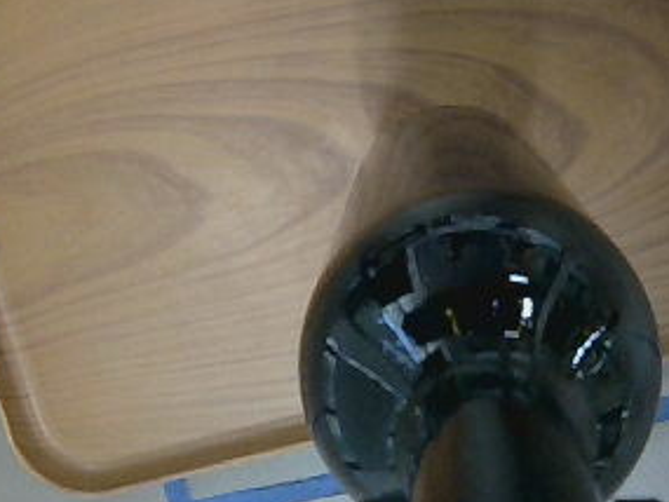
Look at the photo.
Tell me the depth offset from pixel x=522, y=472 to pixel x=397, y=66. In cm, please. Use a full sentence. The extra depth of pixel x=397, y=66 over pixel x=522, y=472 is 23.9 cm.
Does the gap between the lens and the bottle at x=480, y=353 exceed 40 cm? no
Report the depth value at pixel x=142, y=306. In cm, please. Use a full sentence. Looking through the camera, pixel x=142, y=306 is about 43.0 cm away.
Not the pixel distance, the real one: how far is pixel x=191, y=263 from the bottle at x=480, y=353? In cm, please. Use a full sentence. A straight line from pixel x=191, y=263 to the bottle at x=480, y=353 would be 24.1 cm long.
